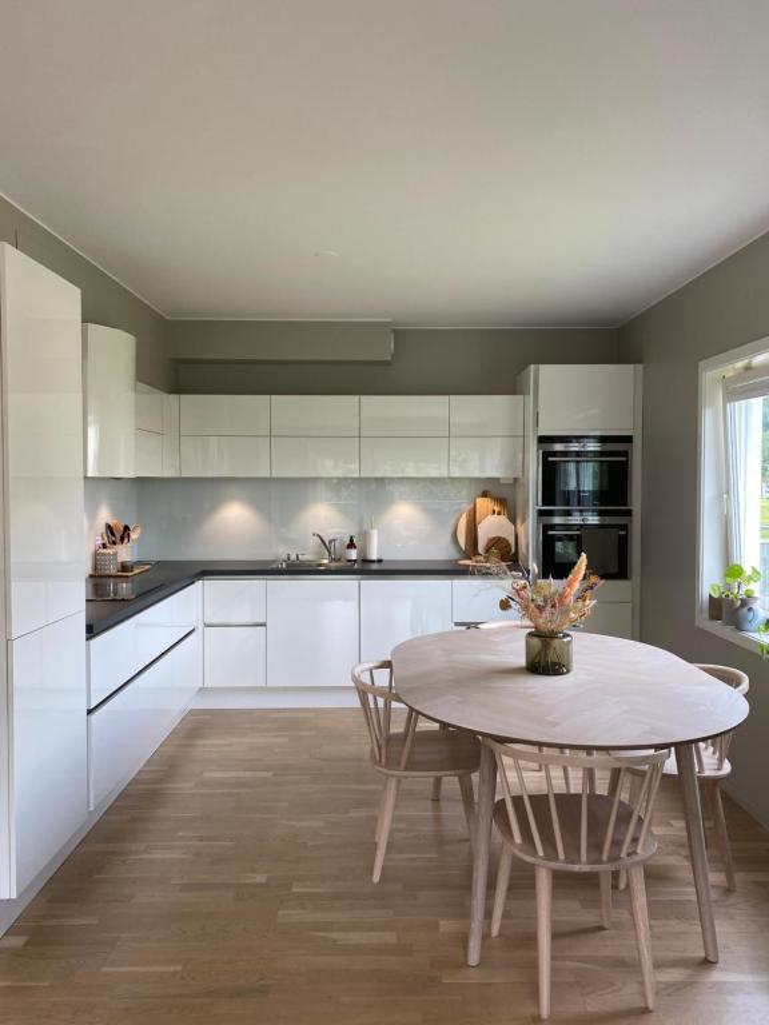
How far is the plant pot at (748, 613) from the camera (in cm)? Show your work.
Edge pixels: (747, 597), (747, 632)
Actual span ~ 16.7 cm
Span in pixels = 632 - 597 = 35 px
Focal length ~ 740 px
Depth = focal length * actual span / span in pixels = 740 * 16.7 / 35 = 353.1 cm
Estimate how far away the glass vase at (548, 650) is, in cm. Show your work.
Edge pixels: (524, 653), (572, 653)
Actual span ~ 18.2 cm
Span in pixels = 572 - 524 = 48 px
Depth = focal length * actual span / span in pixels = 740 * 18.2 / 48 = 280.6 cm
